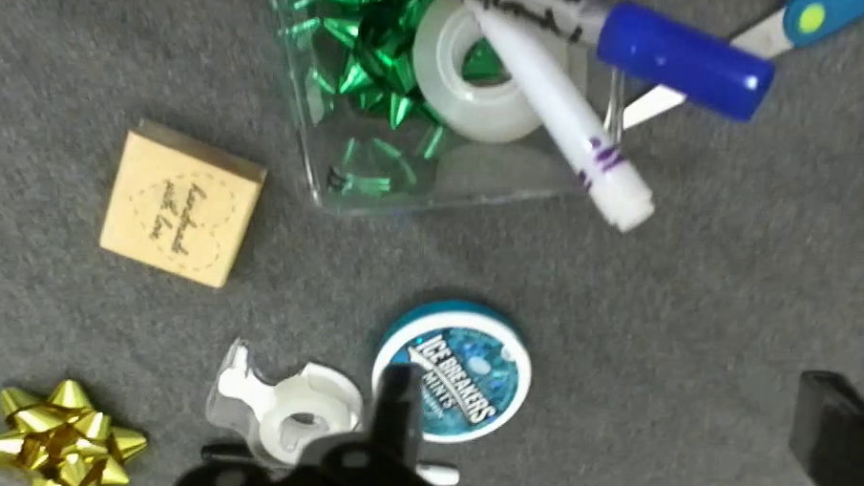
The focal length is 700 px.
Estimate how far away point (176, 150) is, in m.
0.270
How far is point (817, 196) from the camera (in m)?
0.329
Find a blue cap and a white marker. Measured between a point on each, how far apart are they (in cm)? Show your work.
Blue cap: at (664, 52), depth ≈ 18.9 cm
White marker: at (619, 190), depth ≈ 21.1 cm
Offset across the image ≈ 3.4 cm
Depth offset = 21.1 - 18.9 = 2.2 cm
Distance = √(offset across the image² + depth offset²) = √(3.4² + 2.2²) = 4.0 cm
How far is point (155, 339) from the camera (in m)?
0.338
